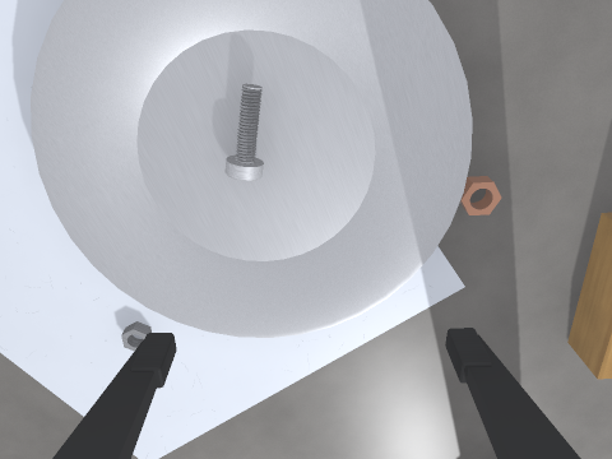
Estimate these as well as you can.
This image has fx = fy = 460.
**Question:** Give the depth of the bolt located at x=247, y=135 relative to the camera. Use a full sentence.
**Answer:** In this image, the depth of the bolt located at x=247, y=135 is roughly 8.9 inches.

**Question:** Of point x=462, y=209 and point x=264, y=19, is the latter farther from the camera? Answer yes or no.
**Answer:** no

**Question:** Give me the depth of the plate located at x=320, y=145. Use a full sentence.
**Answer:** The estimated depth of the plate located at x=320, y=145 from the camera is 9.5 inches.

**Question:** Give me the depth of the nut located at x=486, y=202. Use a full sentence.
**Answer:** Looking through the camera, the nut located at x=486, y=202 is about 10.2 inches away.

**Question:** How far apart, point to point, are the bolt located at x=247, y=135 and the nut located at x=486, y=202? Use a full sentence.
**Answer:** The actual distance between the bolt located at x=247, y=135 and the nut located at x=486, y=202 is close to 5.4 inches.

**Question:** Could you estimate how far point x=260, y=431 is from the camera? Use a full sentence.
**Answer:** Point x=260, y=431 sits 13.4 inches from the camera.

